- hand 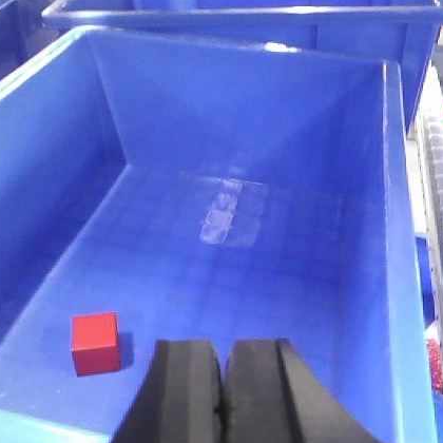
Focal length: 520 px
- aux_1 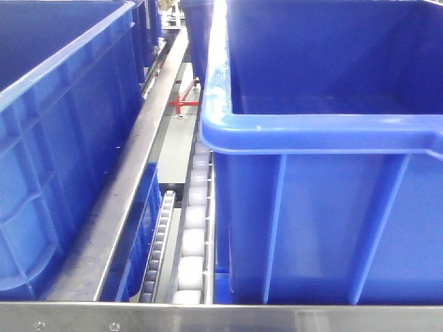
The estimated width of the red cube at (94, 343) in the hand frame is 36 millimeters.
